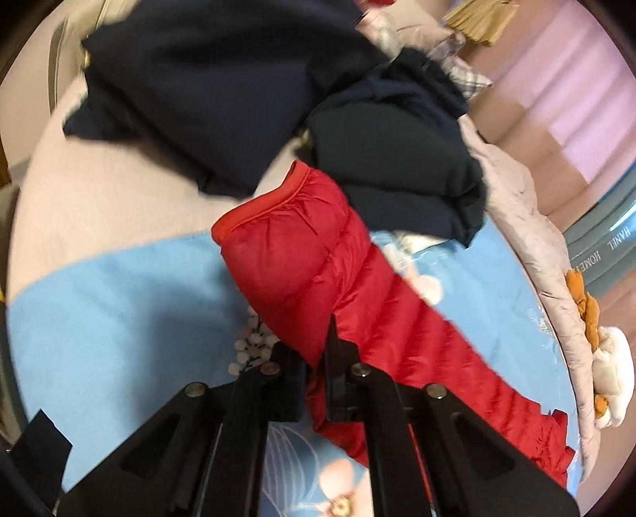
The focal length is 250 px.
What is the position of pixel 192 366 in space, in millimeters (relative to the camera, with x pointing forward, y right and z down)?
(118, -72, 61)

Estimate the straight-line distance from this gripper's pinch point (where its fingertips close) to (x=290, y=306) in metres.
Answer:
0.047

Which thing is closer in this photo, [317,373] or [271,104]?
[317,373]

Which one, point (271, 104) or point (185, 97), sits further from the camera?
point (271, 104)

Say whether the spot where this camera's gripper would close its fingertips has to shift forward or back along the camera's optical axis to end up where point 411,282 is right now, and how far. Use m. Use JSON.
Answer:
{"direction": "forward", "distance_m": 0.107}

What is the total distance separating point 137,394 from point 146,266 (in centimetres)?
8.1

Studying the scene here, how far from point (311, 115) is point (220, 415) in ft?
0.883

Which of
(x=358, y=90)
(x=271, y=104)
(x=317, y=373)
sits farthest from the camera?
(x=358, y=90)

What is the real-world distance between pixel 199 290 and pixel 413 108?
0.344m

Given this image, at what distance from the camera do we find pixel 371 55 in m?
0.215

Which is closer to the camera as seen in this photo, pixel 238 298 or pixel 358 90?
pixel 238 298

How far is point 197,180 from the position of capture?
7.56 inches

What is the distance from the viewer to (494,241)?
1.395ft

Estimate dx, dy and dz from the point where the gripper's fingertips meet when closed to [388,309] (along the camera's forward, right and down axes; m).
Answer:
(0.010, 0.042, -0.005)

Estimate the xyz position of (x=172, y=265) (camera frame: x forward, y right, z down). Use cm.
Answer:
(14.2, -9.7, 0.3)

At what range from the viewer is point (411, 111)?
0.283 m

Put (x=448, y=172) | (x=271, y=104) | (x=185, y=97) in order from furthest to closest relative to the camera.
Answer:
(x=448, y=172), (x=271, y=104), (x=185, y=97)

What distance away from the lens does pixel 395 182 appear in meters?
0.234

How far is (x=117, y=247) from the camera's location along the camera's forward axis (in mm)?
128

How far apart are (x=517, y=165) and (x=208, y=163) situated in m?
1.261

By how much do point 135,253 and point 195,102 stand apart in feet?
0.365

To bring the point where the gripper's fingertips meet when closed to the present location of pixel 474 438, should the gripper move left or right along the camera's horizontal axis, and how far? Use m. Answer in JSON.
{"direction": "right", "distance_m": 0.043}

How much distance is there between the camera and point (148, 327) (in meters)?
0.115

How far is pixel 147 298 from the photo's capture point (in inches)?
4.81

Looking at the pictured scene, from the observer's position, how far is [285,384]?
73 millimetres

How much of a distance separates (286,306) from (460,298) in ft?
0.838

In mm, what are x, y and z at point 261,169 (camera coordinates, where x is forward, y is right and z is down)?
(199, -50, -80)
